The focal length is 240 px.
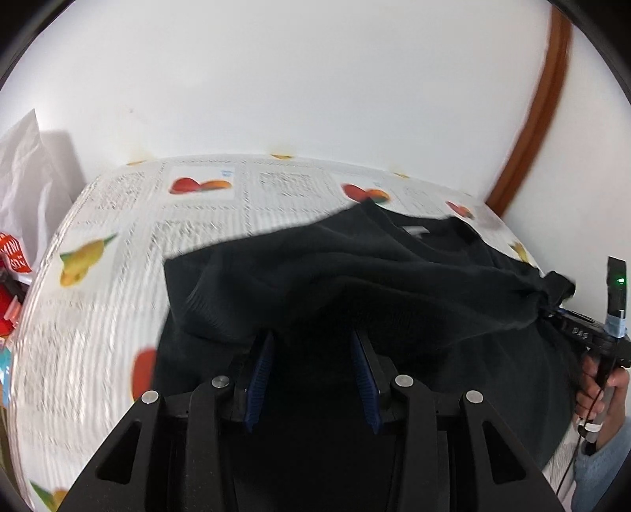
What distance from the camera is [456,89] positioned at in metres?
0.313

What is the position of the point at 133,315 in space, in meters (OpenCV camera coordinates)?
(-0.145, 0.036, 0.155)

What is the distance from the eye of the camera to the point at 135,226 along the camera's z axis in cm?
21.4

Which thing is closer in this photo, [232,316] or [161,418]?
[161,418]

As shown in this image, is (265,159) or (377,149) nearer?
(265,159)

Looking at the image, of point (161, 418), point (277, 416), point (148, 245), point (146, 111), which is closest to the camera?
point (161, 418)

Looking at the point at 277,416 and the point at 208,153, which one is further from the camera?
the point at 208,153

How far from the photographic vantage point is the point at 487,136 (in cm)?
40.8

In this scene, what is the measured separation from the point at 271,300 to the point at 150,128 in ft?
1.200

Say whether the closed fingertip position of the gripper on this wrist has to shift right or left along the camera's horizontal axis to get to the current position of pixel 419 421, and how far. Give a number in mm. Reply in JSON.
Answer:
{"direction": "right", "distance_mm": 31}

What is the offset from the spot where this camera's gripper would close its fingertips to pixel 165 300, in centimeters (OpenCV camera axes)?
(-12.0, -1.1, 4.2)

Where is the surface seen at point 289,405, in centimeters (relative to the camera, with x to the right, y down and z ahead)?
(-1.3, 7.9, 12.7)

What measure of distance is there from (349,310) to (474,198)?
0.597 meters

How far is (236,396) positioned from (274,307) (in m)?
0.069

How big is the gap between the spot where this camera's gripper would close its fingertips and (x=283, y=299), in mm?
25

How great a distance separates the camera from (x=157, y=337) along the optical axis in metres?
0.151

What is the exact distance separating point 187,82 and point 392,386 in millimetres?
414

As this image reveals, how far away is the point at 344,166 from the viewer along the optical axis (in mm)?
406

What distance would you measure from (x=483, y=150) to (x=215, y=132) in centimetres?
60.3

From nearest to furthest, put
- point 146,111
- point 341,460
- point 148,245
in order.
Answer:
point 341,460, point 148,245, point 146,111

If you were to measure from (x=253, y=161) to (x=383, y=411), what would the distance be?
377mm

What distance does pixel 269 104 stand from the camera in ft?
1.006

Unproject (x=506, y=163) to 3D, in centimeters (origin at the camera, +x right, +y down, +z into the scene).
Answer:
(56.6, -31.5, 48.1)

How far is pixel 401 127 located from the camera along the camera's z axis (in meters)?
0.377

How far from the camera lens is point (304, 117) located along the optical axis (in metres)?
0.337

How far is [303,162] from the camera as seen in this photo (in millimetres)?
380

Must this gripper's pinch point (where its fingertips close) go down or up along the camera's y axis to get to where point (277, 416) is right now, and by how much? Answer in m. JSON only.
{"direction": "down", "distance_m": 0.050}
